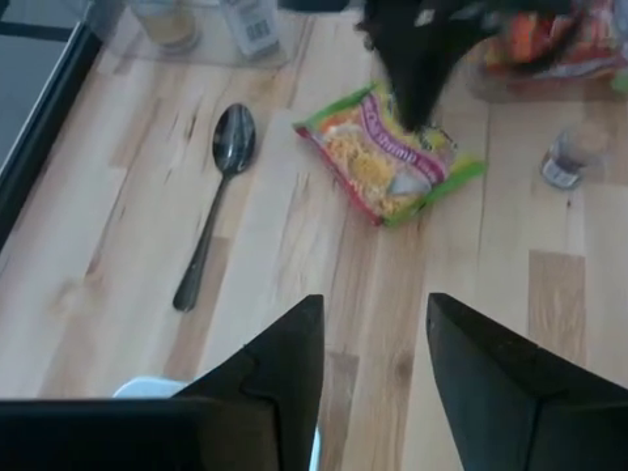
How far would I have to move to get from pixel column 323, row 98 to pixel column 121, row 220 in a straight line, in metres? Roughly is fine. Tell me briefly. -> Roughly 0.24 metres.
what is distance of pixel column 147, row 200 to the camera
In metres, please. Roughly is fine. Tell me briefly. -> 0.43 metres, roughly.
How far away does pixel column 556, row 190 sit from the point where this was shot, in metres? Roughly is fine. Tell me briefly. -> Roughly 0.37 metres from the viewpoint.
